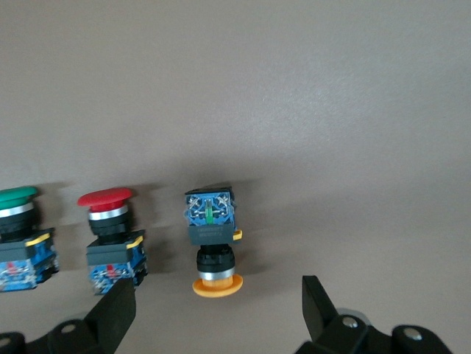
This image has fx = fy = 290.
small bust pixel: not in frame
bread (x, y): no bread in view
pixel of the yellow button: (x=212, y=239)
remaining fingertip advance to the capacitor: can't see any capacitor
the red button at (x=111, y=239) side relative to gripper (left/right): left
